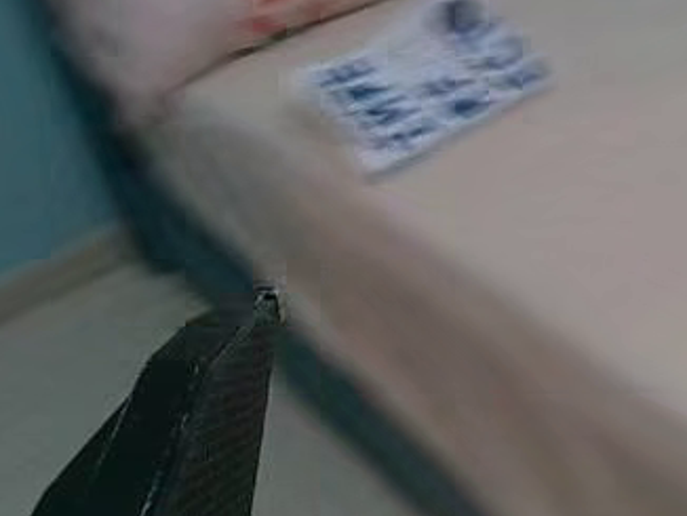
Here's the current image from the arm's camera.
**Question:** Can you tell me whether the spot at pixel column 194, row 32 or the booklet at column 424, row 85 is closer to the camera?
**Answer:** booklet at column 424, row 85

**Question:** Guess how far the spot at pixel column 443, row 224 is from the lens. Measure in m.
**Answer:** 0.606

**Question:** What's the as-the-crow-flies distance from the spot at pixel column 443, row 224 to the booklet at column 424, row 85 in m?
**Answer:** 0.171

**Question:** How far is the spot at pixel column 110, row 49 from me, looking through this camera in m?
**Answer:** 0.877

